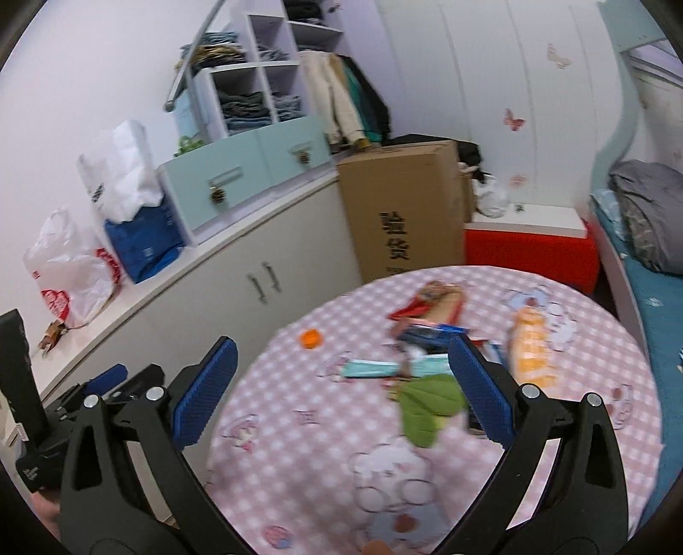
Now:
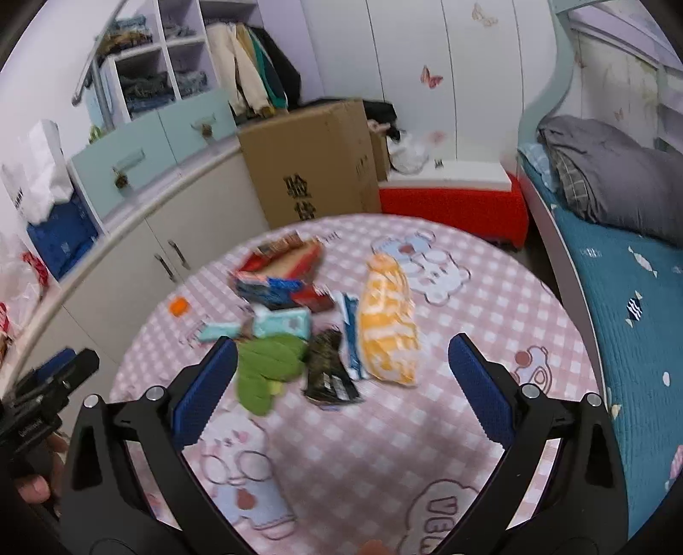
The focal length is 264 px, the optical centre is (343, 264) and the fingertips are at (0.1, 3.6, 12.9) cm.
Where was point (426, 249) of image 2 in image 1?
[546, 302]
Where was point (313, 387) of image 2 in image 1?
[472, 420]
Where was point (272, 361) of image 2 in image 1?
[442, 400]
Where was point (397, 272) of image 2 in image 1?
[542, 324]
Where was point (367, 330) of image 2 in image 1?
[524, 373]
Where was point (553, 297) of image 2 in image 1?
[636, 346]
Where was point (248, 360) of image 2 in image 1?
[417, 398]
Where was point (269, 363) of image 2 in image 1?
[441, 402]
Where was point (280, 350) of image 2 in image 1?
[448, 389]
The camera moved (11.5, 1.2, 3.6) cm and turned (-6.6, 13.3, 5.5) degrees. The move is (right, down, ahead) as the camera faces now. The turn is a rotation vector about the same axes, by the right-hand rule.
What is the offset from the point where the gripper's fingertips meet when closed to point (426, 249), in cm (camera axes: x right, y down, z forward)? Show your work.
In image 1: (546, 302)
Lens distortion: too large to triangulate
Estimated depth ≈ 32.6 cm
Right of the camera ≈ 10.6 cm
Down from the camera ≈ -1.9 cm
From the fingertips = (right, down, depth) − fingertips = (10.6, -1.9, 32.6) − (0.1, 3.6, 12.9) = (10.5, -5.5, 19.7) cm
Would the fingertips close on that exact spot? no
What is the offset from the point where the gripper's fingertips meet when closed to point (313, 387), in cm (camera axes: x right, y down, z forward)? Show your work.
In image 1: (472, 420)
Lens distortion: too large to triangulate
Estimated depth ≈ 19.9 cm
Right of the camera ≈ -2.5 cm
Down from the camera ≈ 10.1 cm
From the fingertips = (right, down, depth) − fingertips = (-2.5, 10.1, 19.9) − (0.1, 3.6, 12.9) = (-2.6, 6.5, 7.0) cm
Would the fingertips close on that exact spot? no
